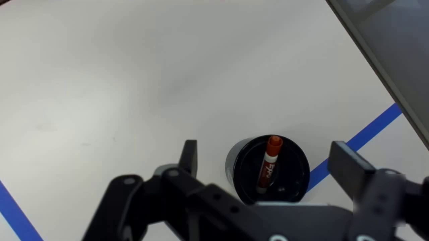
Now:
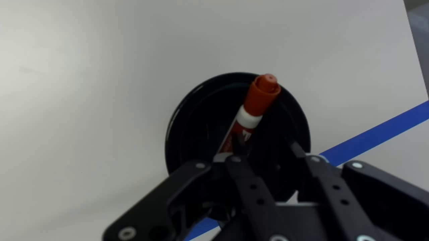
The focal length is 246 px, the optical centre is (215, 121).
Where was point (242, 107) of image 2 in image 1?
[265, 152]
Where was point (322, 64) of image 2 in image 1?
[310, 102]
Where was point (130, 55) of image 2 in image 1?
[194, 133]
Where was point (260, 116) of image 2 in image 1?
[276, 155]
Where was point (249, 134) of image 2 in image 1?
[273, 165]
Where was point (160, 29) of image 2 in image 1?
[206, 113]
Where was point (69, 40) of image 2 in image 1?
[161, 135]
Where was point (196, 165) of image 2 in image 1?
on the gripper
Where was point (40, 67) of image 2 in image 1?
[151, 154]
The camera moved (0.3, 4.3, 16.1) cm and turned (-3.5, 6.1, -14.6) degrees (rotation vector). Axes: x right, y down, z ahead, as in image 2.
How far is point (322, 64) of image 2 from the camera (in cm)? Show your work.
In image 1: (310, 102)
Lens distortion: small
Corrected for the turn = (310, 102) rotated by (3.5, -6.1, 14.6) degrees = (285, 108)
Disparity in y = 108 - 64 = 44 px
Pixels from centre = 108 - 121 = -13 px
Depth = (focal length · move down - pixels from centre · move ahead) / disparity = (246 · 4.3 - (-13) · 16.1) / 44 = (1057.8 - (-209.3)) / 44 = 1267.1 / 44 = 28.8 cm
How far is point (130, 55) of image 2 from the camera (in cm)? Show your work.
In image 1: (194, 133)
Lens distortion: small
Corrected for the turn = (194, 133) rotated by (3.5, -6.1, 14.6) degrees = (167, 109)
Disparity in y = 109 - 55 = 54 px
Pixels from centre = 109 - 121 = -12 px
Depth = (focal length · move down - pixels from centre · move ahead) / disparity = (246 · 4.3 - (-12) · 16.1) / 54 = (1057.8 - (-193.2)) / 54 = 1251 / 54 = 23.2 cm
